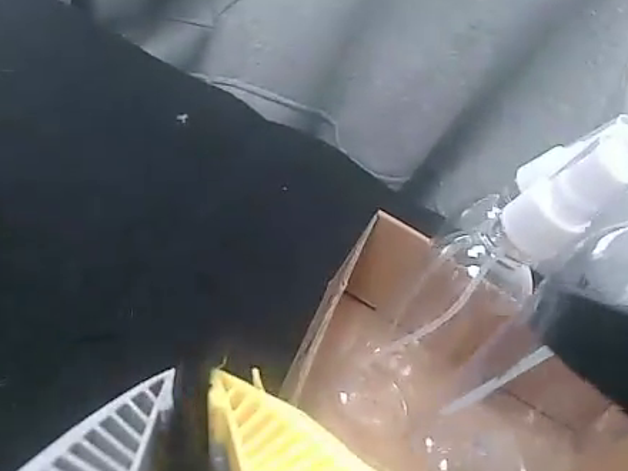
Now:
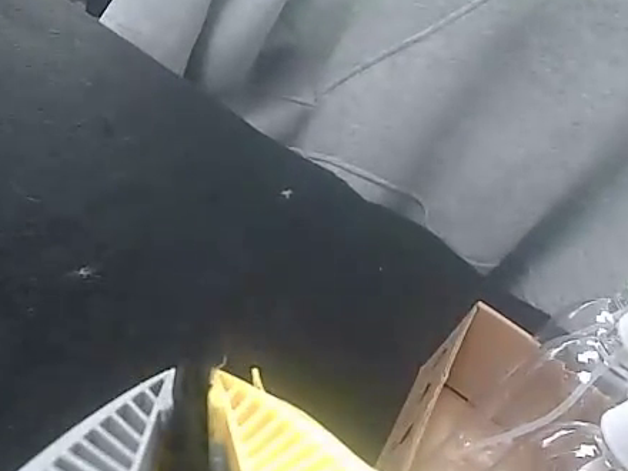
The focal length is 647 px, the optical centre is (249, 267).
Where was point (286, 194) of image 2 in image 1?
[182, 119]
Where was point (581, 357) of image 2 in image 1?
[471, 252]
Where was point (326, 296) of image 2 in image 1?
[228, 219]
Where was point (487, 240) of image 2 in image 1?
[397, 154]
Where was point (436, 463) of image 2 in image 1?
[344, 372]
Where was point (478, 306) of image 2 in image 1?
[378, 214]
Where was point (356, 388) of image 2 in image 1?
[262, 309]
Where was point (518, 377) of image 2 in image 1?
[416, 280]
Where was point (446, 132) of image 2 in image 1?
[348, 45]
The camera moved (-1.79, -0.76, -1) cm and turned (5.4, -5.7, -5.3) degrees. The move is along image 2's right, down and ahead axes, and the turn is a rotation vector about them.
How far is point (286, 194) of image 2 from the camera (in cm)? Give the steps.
Match in image 1: (182, 119)
Lens distortion: small
Without the rotation = (182, 119) rotated by (-5.4, 5.7, 5.3) degrees = (258, 180)
Parallax in x = 258 - 286 = -28 px
Pixels from centre = 258 - 249 = 9 px
Depth = (focal length * move right - pixels from centre * move ahead) / parallax = (647 * (-1.79) - 9 * (-1)) / (-28) = (-1158.13 - (-9)) / (-28) = -1149.13 / (-28) = 41.0 cm
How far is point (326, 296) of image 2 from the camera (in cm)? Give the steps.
Match in image 1: (228, 219)
Lens distortion: small
Without the rotation = (228, 219) rotated by (-5.4, 5.7, 5.3) degrees = (294, 281)
Parallax in x = 294 - 326 = -32 px
Pixels from centre = 294 - 249 = 45 px
Depth = (focal length * move right - pixels from centre * move ahead) / parallax = (647 * (-1.79) - 45 * (-1)) / (-32) = (-1158.13 - (-45)) / (-32) = -1113.13 / (-32) = 34.8 cm
